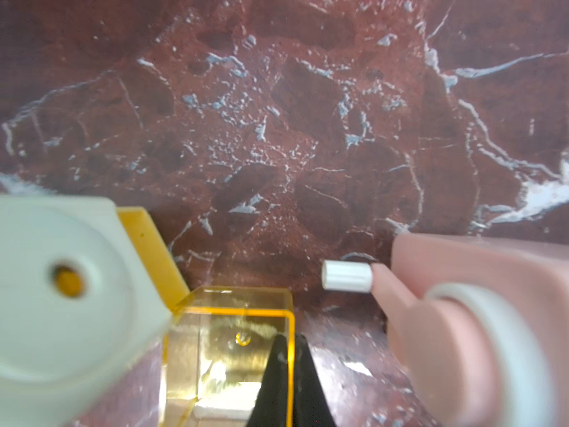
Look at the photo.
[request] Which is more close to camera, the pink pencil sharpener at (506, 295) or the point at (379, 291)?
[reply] pink pencil sharpener at (506, 295)
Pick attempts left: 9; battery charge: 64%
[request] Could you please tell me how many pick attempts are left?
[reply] There are 9 pick attempts left.
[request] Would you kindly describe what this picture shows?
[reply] It shows a dark reddish-brown marbled surface with a pink object with a crank-like handle on the right, a pale object with a round hole on the left, and a see-through yellow container near dark gripper tips at the bottom.
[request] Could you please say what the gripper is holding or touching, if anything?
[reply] The dark gripper tips are right at the edge of a see-through yellow container, though I can't be sure whether they have hold of it.
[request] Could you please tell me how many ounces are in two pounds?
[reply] There are 32 ounces in two pounds.
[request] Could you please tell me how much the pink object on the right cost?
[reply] I'm sorry, but the photo doesn't show what it cost.
